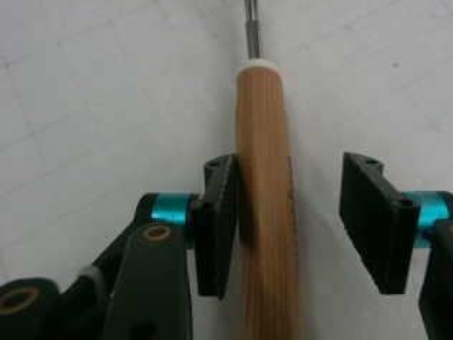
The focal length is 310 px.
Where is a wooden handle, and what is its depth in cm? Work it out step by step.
Pixel: (267, 217)
Opposite edges: (239, 205), (292, 201)
Size in the image = sqrt((292 - 239)^2 + (205 - 201)^2) = 53 px
Actual size: about 1.4 cm
Distance = focal length * actual size / size in the image = 310 * 1.4 / 53 = 8.2 cm
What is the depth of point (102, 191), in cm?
11.5
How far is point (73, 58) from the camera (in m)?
0.136
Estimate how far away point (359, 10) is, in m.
0.145
